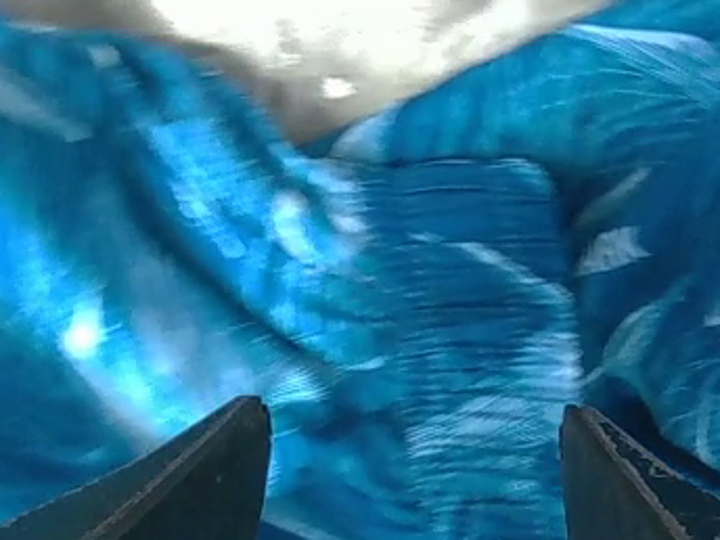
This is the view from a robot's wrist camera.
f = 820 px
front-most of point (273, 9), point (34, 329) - Point (34, 329).
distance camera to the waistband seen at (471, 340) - 17.4 cm.
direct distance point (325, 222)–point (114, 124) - 4.7 cm.
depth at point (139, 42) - 19.0 cm.
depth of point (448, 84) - 19.4 cm.
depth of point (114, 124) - 17.4 cm.
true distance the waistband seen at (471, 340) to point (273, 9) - 9.4 cm.
